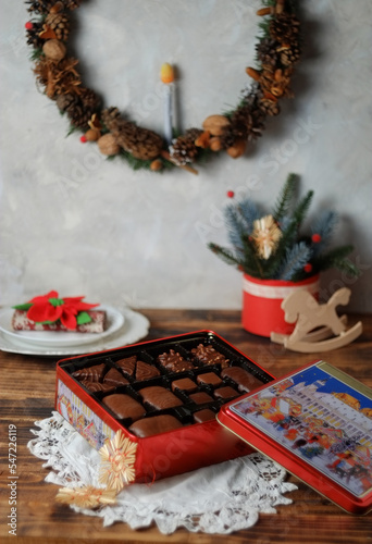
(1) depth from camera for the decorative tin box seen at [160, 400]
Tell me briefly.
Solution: Estimated at 1.27 m.
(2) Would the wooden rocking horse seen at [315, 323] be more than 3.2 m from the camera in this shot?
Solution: Nope
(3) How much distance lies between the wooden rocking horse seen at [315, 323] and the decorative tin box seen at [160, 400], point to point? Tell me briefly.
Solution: Straight line: 0.36 m.
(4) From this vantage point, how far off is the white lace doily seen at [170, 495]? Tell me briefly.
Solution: Roughly 1.20 m from the viewpoint.
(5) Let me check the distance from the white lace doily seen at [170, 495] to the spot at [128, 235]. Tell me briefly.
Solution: roughly 0.57 m
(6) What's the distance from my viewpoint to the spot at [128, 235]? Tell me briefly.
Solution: Approximately 1.68 m.
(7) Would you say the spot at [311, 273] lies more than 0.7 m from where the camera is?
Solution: Yep
